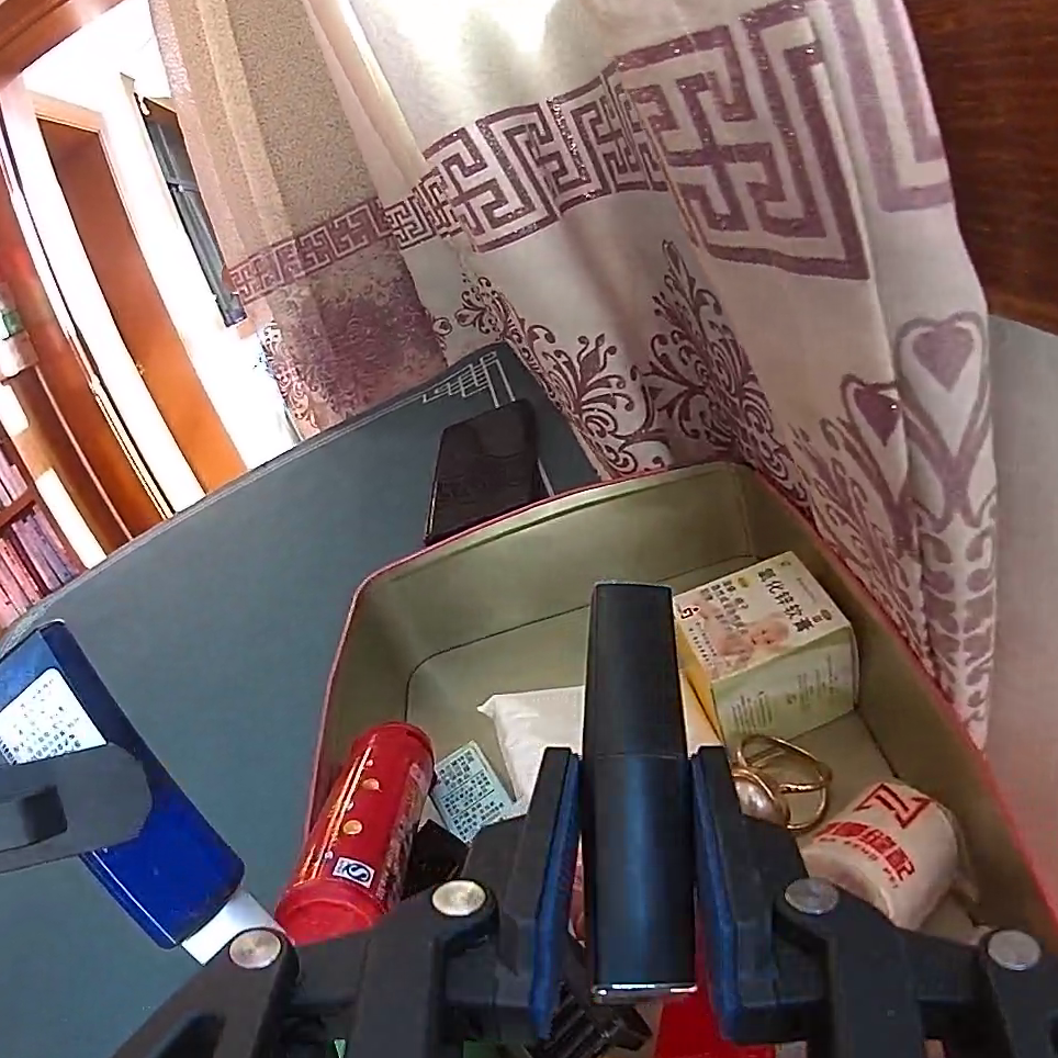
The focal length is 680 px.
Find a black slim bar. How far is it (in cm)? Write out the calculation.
Location: (633, 727)
Edge pixels: (581, 795), (689, 788)
Size in pixels = √((689 - 581)² + (795 - 788)²) = 108 px
True size ≈ 1.9 cm
Depth = focal length × true size / size in pixels = 680 × 1.9 / 108 = 12.0 cm
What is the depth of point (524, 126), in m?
0.204
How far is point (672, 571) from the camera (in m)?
0.314
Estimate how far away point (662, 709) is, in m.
0.121
